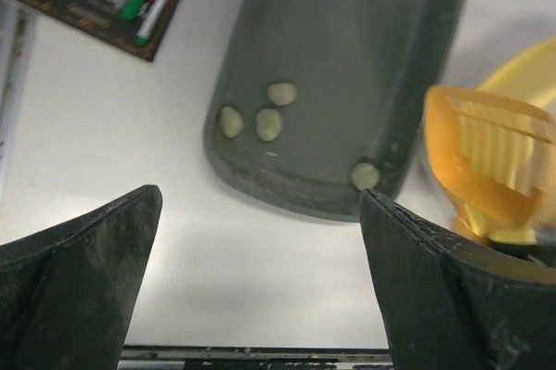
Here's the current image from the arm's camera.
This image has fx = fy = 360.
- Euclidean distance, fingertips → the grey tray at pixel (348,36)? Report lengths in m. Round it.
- Something like 0.37 meters.
